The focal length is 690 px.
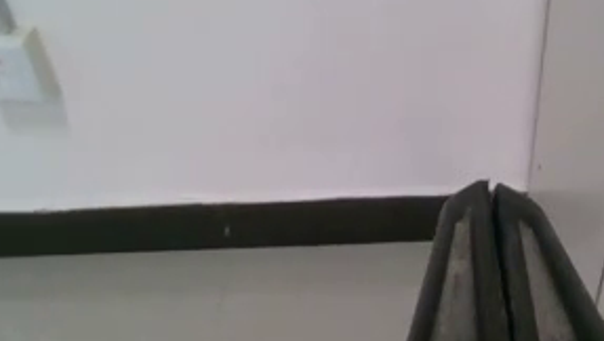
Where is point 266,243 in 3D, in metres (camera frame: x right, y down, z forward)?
(-0.031, 0.065, 0.625)

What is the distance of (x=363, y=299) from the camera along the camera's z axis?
57.7 cm

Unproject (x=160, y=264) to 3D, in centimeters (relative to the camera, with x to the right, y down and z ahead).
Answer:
(-12.3, 8.4, 63.4)

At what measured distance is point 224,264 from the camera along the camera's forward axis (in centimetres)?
62.5

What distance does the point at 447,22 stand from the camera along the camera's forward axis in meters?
0.507

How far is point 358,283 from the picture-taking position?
0.591 meters

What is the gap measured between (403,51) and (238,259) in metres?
0.240

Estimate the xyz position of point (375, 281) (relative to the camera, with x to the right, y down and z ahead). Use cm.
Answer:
(6.3, 9.6, 59.1)

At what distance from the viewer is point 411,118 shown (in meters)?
0.555

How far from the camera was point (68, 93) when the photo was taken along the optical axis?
22.22 inches

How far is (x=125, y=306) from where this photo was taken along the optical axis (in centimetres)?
60.2

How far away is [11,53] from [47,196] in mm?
136

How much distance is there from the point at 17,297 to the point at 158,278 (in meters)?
0.115

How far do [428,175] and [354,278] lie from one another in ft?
0.362

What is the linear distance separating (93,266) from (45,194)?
0.074 m

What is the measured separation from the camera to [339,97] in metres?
0.548

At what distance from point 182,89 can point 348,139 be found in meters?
0.133

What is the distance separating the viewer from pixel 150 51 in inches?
21.28
